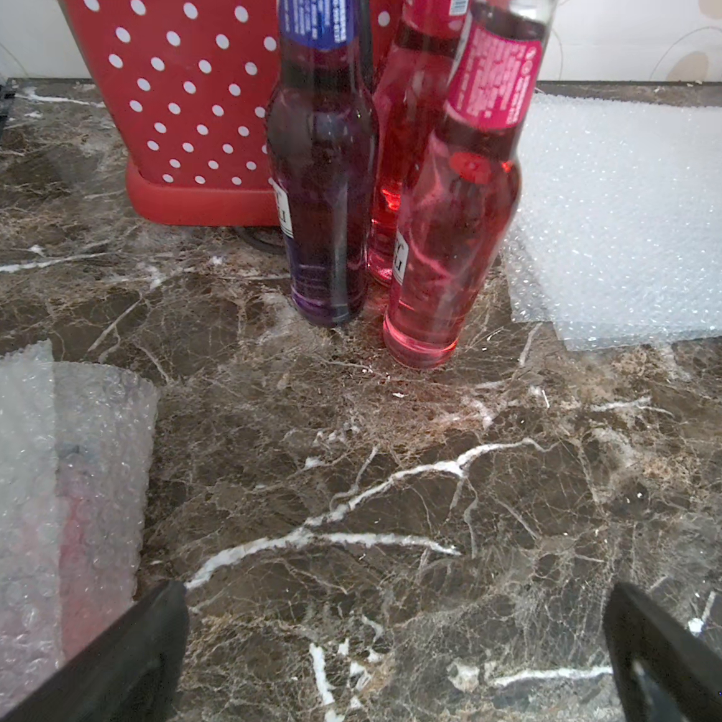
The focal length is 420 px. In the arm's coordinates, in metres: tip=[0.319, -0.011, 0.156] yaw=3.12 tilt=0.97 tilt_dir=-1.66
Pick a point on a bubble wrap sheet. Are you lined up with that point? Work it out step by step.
Bubble wrap sheet: pixel (17, 578)
Going straight down, the gripper lands at: (370, 606)
Gap right in the picture: about -0.142 m
Gap up in the picture: about 0.010 m
Picture right, in the arm's axes = (cos(yaw), sin(yaw)) = (cos(3.12), sin(3.12)) = (-1.000, 0.022)
Picture up, in the arm's axes = (-sin(yaw), cos(yaw)) = (-0.022, -1.000)
Move = gap right * picture right + gap up * picture up = -0.142 * (-1.000, 0.022) + 0.010 * (-0.022, -1.000) = (0.142, -0.013) m
Goal = tip + move = (0.319, -0.011) + (0.142, -0.013) = (0.461, -0.024) m
Distance to move = sqrt(0.142^2 + (-0.013)^2) = 0.143 m
Lined up (within 0.02 m)? 0.143 >= 0.02, so no
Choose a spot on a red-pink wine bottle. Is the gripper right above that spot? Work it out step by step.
Red-pink wine bottle: pixel (416, 75)
Going straight down, the gripper lands at: (370, 606)
Gap right in the picture: about 0.012 m
Gap up in the picture: about 0.207 m
Picture right, in the arm's axes = (cos(yaw), sin(yaw)) = (cos(3.12), sin(3.12)) = (-1.000, 0.022)
Picture up, in the arm's axes = (-sin(yaw), cos(yaw)) = (-0.022, -1.000)
Move = gap right * picture right + gap up * picture up = 0.012 * (-1.000, 0.022) + 0.207 * (-0.022, -1.000) = (-0.017, -0.207) m
Goal = tip + move = (0.319, -0.011) + (-0.017, -0.207) = (0.302, -0.218) m
Distance to move = sqrt((-0.017)^2 + (-0.207)^2) = 0.208 m
Lined up (within 0.02 m)? 0.208 >= 0.02, so no
